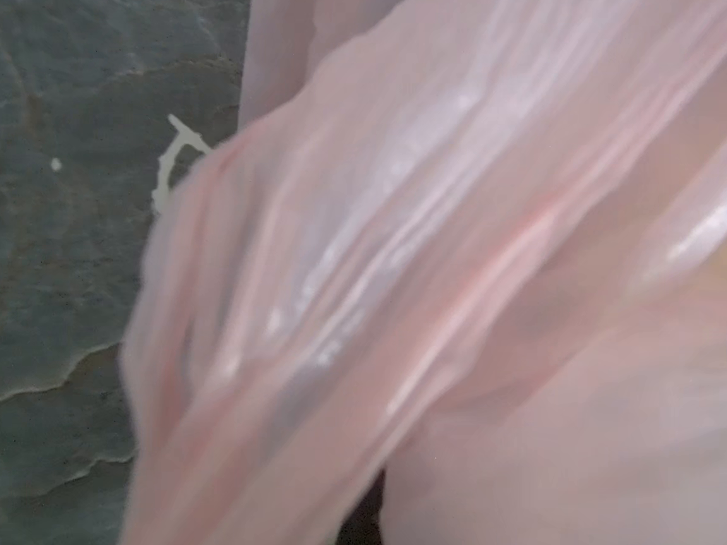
(1) Give me the depth of the surface at (x=11, y=503). Give it in cm.
Solution: 10.2
(2) what is distance of the surface at (x=151, y=206) to the camera
Give it in cm.
Solution: 10.2
(3) Let me know the depth of the surface at (x=215, y=52). Give it in cm.
Solution: 10.2
(4) Can you estimate how far the surface at (x=11, y=503) is from the surface at (x=128, y=204) in cm?
Solution: 6.3
(5) Measure the straight-line distance from the surface at (x=60, y=117) to the surface at (x=151, y=206). Give it in cm.
Solution: 2.5
(6) Looking at this photo, what's the depth of the surface at (x=0, y=245) in cm?
Solution: 9.4
(7) Distance of the surface at (x=0, y=245) relative to the surface at (x=215, y=52) in cm?
Solution: 6.0
(8) Determine whether the surface at (x=60, y=117) is located at a distance greater than 20 cm from the camera. Return a boolean.
Solution: False
